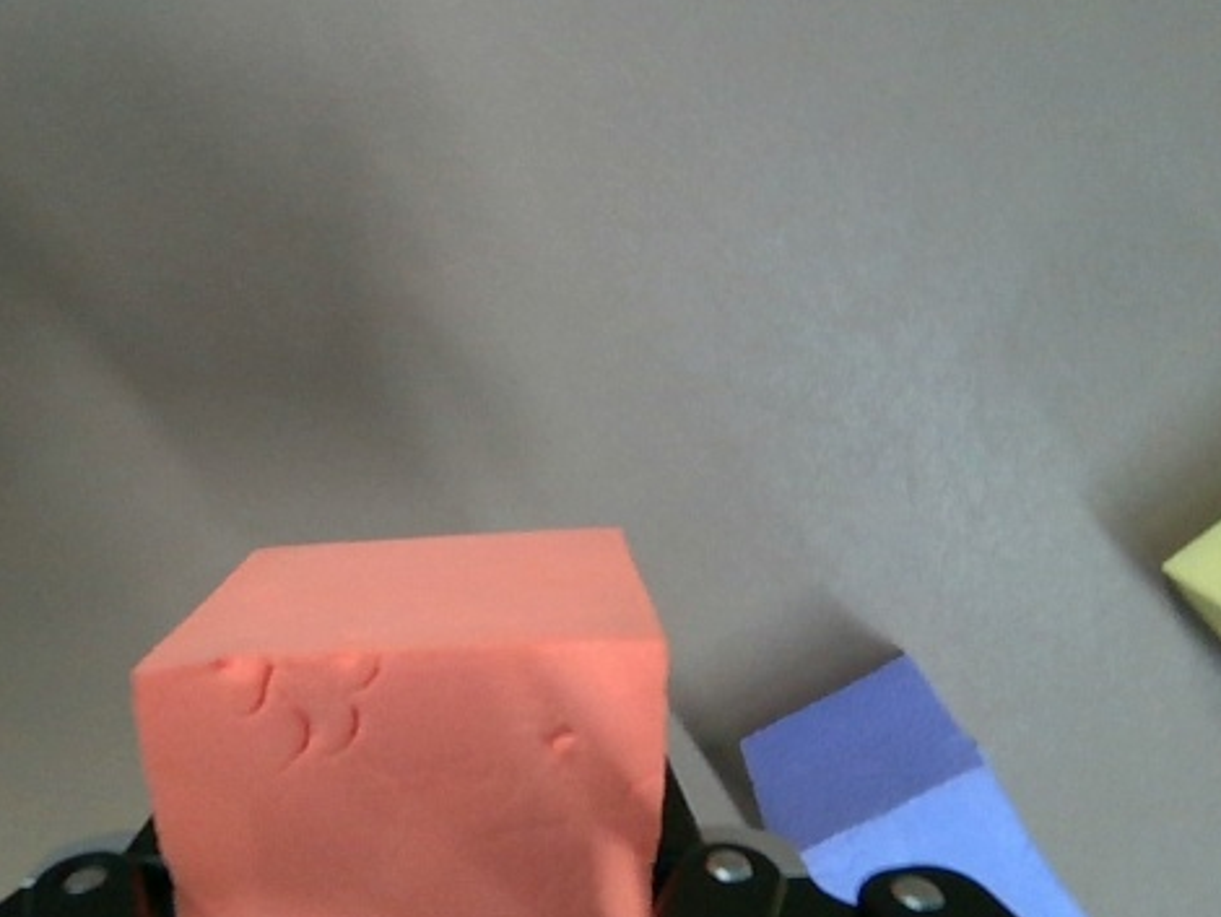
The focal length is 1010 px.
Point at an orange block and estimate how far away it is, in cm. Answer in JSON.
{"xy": [401, 739], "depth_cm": 11.1}
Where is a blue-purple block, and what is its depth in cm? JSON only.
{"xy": [868, 778], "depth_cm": 26.5}
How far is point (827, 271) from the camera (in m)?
0.28
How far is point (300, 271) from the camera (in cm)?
29.3
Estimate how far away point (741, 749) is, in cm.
31.1
